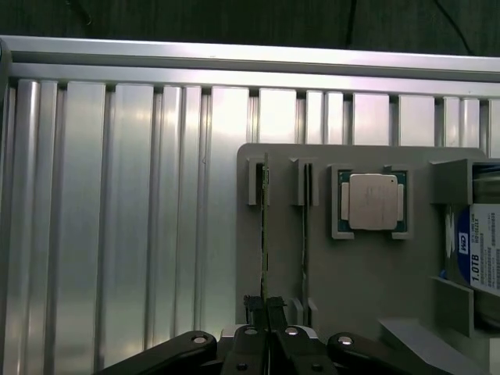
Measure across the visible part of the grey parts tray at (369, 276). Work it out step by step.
True size ≈ 17.0 cm
Opposite edges: (237, 240), (443, 244)
Size in pixels = √((443 - 237)² + (244 - 240)²) = 206 px
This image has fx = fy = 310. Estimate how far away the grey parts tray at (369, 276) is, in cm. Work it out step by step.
Depth = focal length × true size / size in pixels = 310 × 17.0 / 206 = 25.6 cm
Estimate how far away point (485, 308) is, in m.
0.207
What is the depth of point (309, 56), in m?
0.261
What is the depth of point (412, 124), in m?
0.262
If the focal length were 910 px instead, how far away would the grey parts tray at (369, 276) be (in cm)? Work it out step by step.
Depth = focal length × true size / size in pixels = 910 × 17.0 / 206 = 75.1 cm
